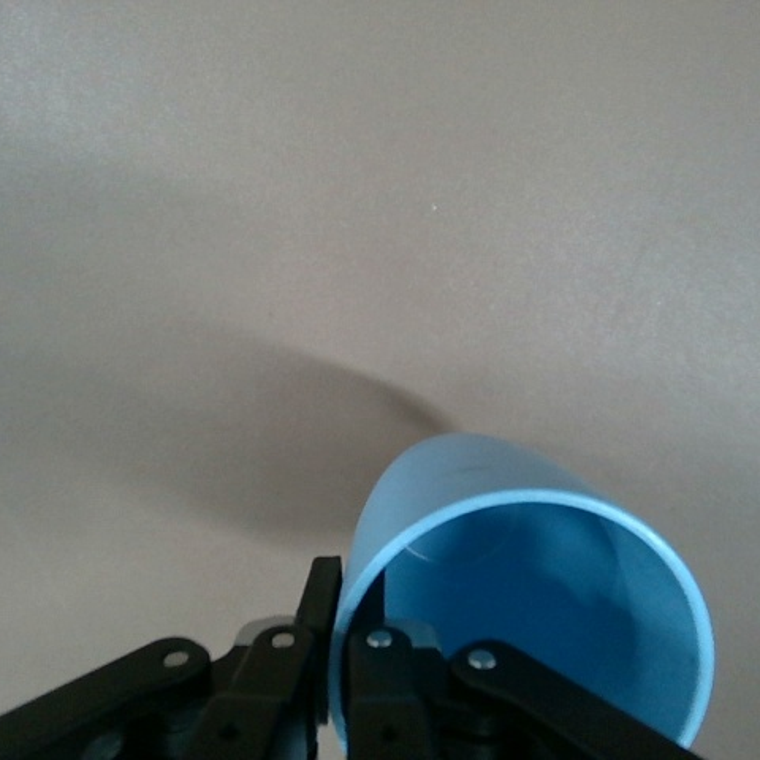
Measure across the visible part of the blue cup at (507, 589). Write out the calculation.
Real size ≈ 7.6 cm
Edges: (343, 588), (701, 591)
Size in pixels = √((701 - 343)² + (591 - 588)²) = 358 px
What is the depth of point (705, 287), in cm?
23.1
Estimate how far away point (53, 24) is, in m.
0.207
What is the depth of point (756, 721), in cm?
26.9
